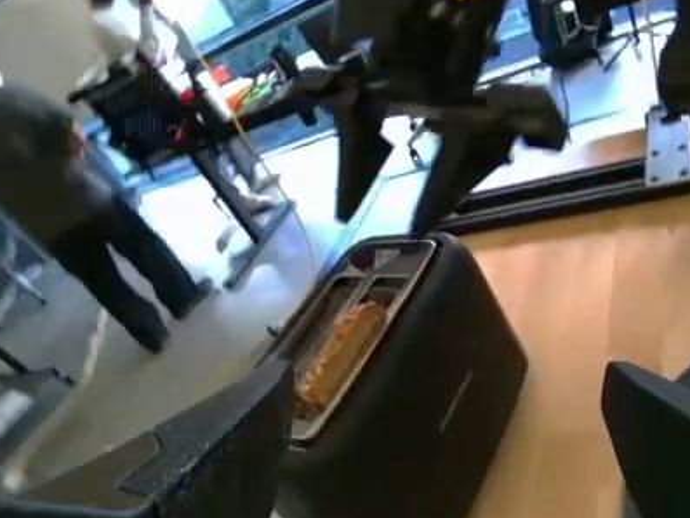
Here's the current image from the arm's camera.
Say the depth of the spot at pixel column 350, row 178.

About 1.2 feet.

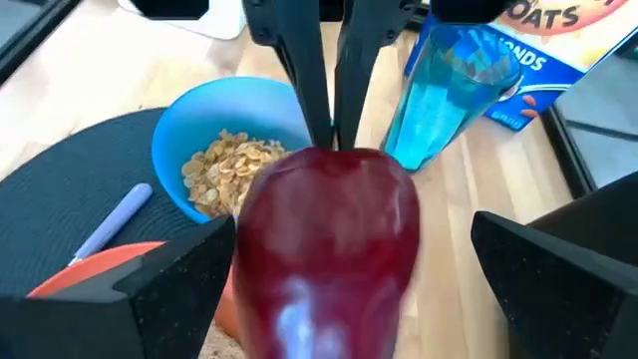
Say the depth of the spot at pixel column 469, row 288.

About 1.1 feet.

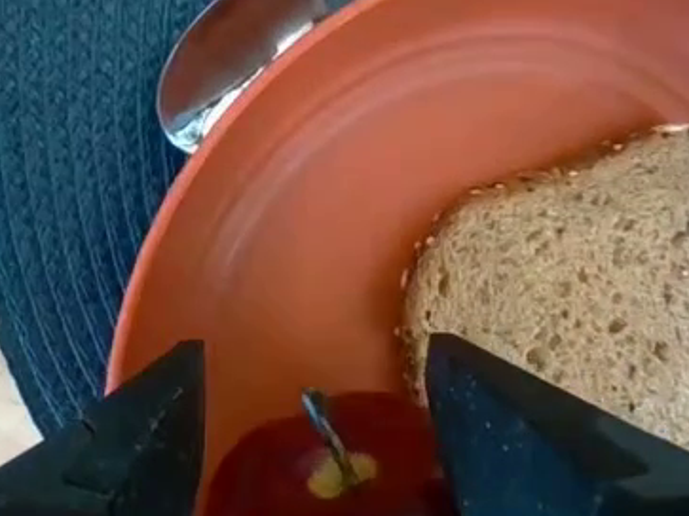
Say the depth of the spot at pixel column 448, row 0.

About 0.4 feet.

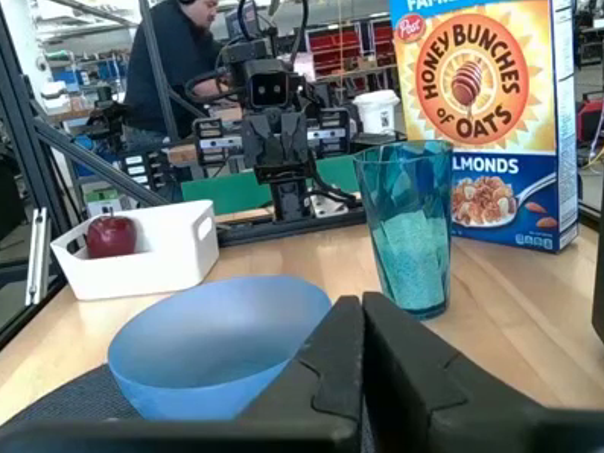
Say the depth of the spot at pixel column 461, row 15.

About 1.7 feet.

